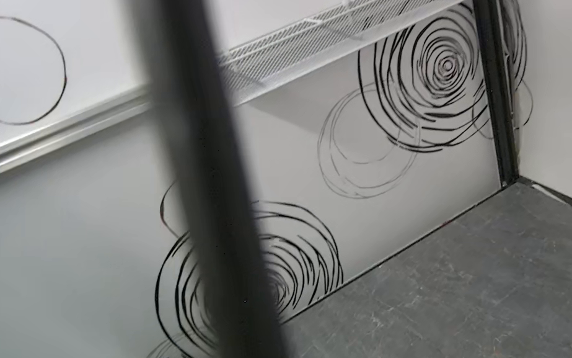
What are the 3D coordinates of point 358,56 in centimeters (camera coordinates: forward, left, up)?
(68.2, -12.4, 18.8)

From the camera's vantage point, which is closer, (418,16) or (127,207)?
(418,16)

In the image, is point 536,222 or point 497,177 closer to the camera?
point 536,222

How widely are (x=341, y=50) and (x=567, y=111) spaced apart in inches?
16.30

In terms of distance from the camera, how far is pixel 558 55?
616 millimetres

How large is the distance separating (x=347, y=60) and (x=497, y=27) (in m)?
0.291

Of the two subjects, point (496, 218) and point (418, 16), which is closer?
point (418, 16)

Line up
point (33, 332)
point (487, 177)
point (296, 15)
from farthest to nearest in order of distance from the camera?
1. point (487, 177)
2. point (33, 332)
3. point (296, 15)

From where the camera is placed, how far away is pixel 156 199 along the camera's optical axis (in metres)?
0.670

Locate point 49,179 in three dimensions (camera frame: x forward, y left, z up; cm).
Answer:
(62.9, 30.6, -0.2)

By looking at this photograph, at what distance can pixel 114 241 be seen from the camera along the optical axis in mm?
672

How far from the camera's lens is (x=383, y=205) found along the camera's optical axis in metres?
0.769

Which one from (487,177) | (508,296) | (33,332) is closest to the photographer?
(508,296)

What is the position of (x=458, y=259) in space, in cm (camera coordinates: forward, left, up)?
(64.6, -28.8, -12.5)

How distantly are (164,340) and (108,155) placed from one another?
0.993 feet

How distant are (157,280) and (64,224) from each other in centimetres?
14.9

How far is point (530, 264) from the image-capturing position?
574 millimetres

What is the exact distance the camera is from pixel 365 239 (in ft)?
2.562

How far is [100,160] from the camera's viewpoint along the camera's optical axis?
63.6 cm

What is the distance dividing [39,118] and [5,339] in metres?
0.308

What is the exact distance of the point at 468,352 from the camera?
1.647 ft

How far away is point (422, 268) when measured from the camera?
66.5 centimetres

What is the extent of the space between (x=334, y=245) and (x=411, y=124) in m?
0.254
